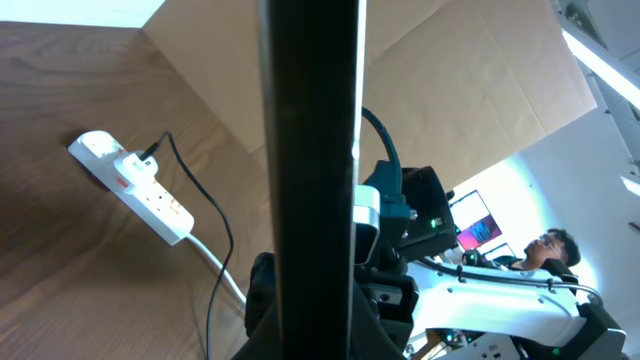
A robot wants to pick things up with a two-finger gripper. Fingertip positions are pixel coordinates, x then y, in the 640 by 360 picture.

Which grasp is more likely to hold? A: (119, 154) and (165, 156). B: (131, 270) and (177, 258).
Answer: A

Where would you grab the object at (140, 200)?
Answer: [[139, 142], [159, 163]]

